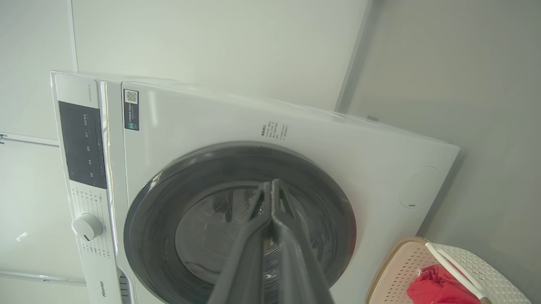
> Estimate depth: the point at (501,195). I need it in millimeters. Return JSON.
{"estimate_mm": 373}
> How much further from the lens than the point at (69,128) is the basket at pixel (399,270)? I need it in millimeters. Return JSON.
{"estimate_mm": 155}
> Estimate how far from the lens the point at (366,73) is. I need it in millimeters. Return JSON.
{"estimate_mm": 850}
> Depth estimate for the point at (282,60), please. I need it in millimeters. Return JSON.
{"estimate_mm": 836}
